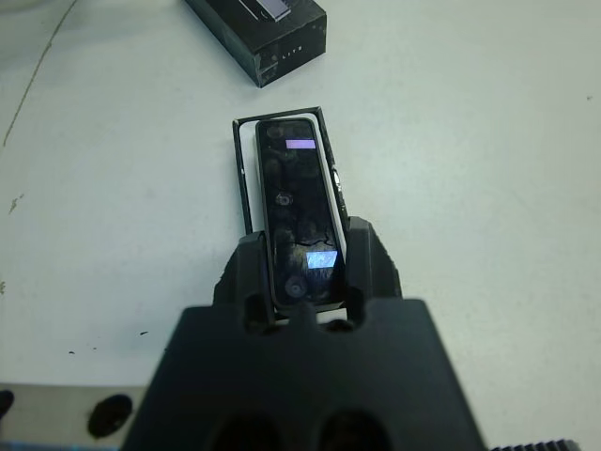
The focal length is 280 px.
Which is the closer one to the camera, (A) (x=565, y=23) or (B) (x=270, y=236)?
(B) (x=270, y=236)

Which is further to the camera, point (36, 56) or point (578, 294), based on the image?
point (36, 56)

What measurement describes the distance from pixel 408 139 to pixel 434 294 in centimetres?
9.5

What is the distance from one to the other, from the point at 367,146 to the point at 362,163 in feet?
0.041

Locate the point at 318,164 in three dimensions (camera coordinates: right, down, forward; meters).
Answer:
(0.004, -0.034, 0.125)

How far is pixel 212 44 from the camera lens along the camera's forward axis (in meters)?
0.193

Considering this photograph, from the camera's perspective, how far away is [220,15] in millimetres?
169

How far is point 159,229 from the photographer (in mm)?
155

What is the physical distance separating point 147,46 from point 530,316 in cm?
29.2

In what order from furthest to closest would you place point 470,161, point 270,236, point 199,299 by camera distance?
point 470,161, point 199,299, point 270,236

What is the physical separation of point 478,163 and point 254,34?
0.505ft

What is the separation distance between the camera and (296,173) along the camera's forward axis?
0.123m

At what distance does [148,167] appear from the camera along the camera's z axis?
16.6 centimetres

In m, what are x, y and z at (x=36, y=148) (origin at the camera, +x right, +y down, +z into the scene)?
(-0.171, -0.057, 0.169)

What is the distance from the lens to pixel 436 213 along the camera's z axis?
6.27 inches

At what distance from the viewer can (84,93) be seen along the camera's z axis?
18.1 centimetres

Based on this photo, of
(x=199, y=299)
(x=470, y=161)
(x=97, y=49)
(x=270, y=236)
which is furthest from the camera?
(x=97, y=49)

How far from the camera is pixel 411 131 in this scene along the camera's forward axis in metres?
0.175

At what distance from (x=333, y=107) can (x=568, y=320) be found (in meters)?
0.179

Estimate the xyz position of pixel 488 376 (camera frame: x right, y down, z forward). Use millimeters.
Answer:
(87, 66, 135)

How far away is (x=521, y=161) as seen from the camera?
0.170m

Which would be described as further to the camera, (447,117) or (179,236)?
(447,117)

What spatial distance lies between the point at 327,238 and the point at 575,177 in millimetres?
168
